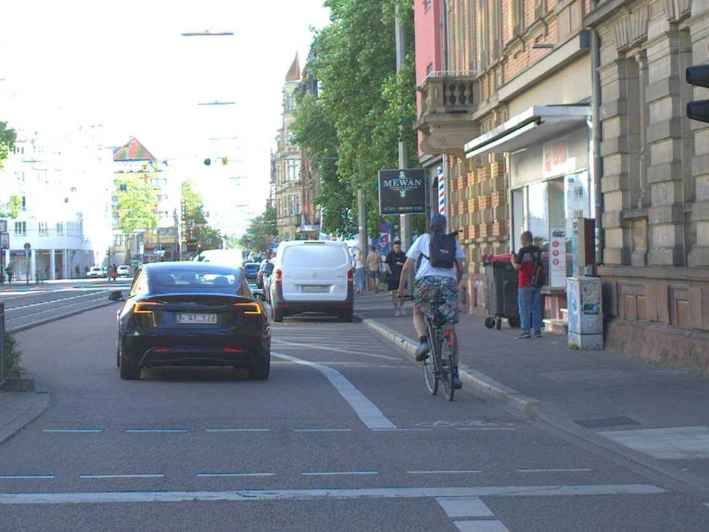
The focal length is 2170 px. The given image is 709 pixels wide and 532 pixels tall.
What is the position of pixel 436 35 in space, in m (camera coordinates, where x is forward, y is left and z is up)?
(60.54, -2.30, 6.38)

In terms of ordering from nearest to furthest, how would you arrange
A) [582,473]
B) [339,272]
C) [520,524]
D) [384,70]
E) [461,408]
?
1. [520,524]
2. [582,473]
3. [461,408]
4. [339,272]
5. [384,70]

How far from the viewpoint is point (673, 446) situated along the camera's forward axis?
1604 cm

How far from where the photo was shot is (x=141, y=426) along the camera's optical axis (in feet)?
61.3

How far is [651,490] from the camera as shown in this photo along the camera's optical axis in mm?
12895

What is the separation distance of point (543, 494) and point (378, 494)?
3.19 ft

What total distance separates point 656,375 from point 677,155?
185 inches

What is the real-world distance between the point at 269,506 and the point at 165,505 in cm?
60

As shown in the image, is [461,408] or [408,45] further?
[408,45]

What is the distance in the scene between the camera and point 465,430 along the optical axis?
18.0 meters

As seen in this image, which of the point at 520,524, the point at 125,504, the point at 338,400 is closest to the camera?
the point at 520,524

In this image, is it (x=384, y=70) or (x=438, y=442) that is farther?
(x=384, y=70)

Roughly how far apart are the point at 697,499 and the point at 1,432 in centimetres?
692

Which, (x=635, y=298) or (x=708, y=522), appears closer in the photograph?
(x=708, y=522)

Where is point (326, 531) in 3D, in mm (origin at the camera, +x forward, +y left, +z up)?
(11151, 148, -1358)

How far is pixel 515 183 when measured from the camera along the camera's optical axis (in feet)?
147

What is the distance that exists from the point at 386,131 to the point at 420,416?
5142 cm

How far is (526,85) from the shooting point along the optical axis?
4119 centimetres

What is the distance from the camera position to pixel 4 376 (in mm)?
20182

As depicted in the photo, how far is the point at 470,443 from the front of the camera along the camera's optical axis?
16.6 m

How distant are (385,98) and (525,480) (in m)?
57.1

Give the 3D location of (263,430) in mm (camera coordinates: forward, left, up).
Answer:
(18119, 764, -1366)

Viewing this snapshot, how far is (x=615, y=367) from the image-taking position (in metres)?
25.4
